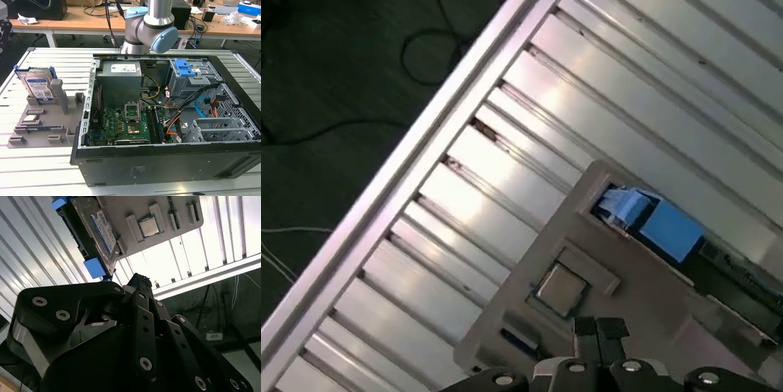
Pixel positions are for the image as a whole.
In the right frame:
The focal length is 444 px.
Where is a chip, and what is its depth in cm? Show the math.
Location: (562, 287)
Opposite edges: (549, 307), (573, 273)
Size in pixels = sqrt((573 - 549)^2 + (307 - 273)^2) = 42 px
Physical size: about 3.3 cm
Depth = focal length * physical size / size in pixels = 444 * 3.3 / 42 = 34.9 cm
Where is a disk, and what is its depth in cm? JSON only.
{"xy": [659, 222], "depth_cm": 22.0}
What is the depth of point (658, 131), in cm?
38.3
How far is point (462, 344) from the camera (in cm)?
36.2
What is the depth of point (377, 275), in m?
0.37
